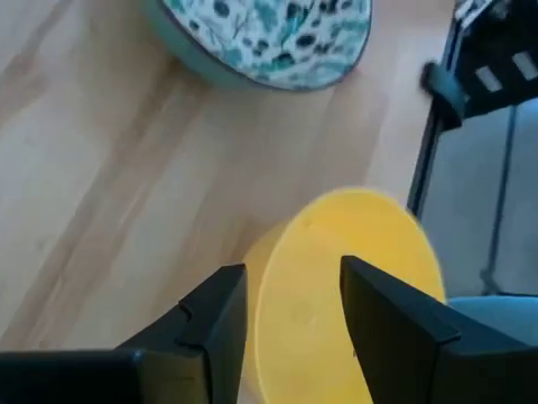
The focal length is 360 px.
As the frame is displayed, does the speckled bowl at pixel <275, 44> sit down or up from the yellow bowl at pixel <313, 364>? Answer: up
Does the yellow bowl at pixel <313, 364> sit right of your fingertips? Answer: yes
